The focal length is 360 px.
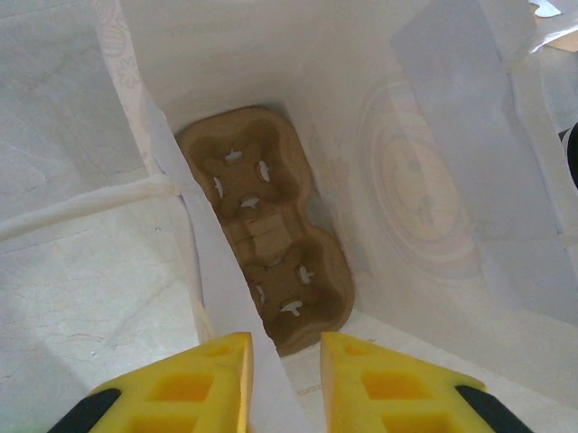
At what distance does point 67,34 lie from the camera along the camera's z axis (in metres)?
0.321

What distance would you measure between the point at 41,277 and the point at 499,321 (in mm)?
344

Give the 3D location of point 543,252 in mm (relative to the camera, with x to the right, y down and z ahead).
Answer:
(101, 13, 136)

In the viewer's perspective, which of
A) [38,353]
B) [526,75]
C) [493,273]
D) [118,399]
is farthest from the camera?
[38,353]

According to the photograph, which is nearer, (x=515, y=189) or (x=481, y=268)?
(x=515, y=189)

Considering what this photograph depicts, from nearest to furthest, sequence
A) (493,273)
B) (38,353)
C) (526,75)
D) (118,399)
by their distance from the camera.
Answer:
(118,399)
(526,75)
(493,273)
(38,353)

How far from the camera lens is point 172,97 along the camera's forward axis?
265 millimetres

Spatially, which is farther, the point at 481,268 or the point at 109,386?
the point at 481,268

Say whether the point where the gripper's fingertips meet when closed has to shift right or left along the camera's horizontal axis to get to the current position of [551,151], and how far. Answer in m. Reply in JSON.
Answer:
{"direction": "right", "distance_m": 0.094}

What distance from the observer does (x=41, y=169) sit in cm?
31.1

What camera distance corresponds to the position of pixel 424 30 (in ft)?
0.521

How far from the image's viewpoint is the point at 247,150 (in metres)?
0.342

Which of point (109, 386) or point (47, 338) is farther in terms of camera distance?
point (47, 338)

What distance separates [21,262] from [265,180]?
0.227 m

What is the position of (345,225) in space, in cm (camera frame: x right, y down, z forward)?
(5.3, 0.6, 30.6)

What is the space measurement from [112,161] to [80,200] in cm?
4.5

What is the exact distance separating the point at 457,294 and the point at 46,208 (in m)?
0.330

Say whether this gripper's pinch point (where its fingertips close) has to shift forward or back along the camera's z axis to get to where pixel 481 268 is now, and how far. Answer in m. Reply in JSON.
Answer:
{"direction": "forward", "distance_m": 0.075}

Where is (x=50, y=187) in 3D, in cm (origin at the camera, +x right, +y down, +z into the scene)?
(-20.7, -2.7, 31.2)

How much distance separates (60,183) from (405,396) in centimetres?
33.7

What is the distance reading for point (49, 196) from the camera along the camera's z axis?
1.020 feet

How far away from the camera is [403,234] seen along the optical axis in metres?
0.224

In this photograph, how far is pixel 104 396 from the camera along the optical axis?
0.062m

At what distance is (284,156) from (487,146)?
0.642 ft

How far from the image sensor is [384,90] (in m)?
0.201

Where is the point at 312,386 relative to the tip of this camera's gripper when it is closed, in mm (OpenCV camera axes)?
(27, 133, 259)

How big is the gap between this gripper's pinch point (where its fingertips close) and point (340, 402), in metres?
0.029
